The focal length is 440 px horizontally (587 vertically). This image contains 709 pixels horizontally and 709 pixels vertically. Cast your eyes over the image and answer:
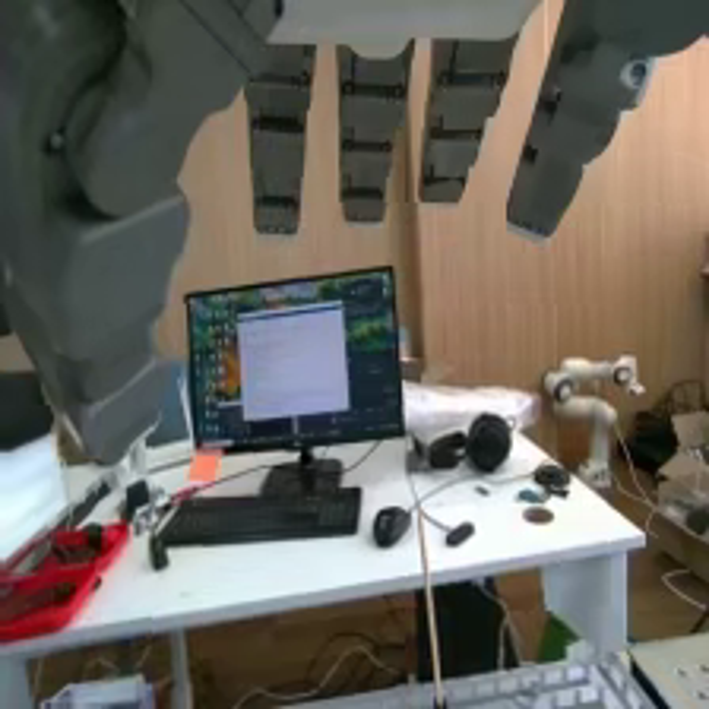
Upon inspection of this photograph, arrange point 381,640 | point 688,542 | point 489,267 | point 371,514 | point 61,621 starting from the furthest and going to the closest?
point 489,267 > point 688,542 > point 381,640 > point 371,514 > point 61,621

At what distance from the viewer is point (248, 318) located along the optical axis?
1089 millimetres

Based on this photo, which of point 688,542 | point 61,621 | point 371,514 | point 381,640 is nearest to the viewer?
point 61,621

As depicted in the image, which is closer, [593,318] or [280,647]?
[280,647]

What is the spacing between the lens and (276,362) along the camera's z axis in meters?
1.081

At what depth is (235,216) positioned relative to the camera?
258.1cm

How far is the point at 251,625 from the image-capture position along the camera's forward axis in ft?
6.112

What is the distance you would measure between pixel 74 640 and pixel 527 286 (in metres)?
2.460

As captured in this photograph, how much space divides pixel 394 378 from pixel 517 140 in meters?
1.940

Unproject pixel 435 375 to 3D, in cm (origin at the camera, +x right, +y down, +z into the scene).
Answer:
(42.6, 9.4, 243.4)

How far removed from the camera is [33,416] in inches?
45.27

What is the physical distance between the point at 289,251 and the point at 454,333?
1046 millimetres

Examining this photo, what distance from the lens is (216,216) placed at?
8.450 ft

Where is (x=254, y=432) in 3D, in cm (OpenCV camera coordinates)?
(-26.1, 14.9, 108.6)

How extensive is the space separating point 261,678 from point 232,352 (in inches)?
41.70

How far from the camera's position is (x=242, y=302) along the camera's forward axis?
1090mm

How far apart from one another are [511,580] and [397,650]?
23.73 inches

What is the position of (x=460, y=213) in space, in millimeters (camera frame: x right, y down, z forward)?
(584, -605, 2496)

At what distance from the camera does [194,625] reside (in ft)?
2.359

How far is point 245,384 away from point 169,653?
3.784 ft

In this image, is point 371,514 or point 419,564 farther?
point 371,514

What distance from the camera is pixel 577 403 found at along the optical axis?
246.5cm

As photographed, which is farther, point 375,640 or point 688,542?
point 688,542
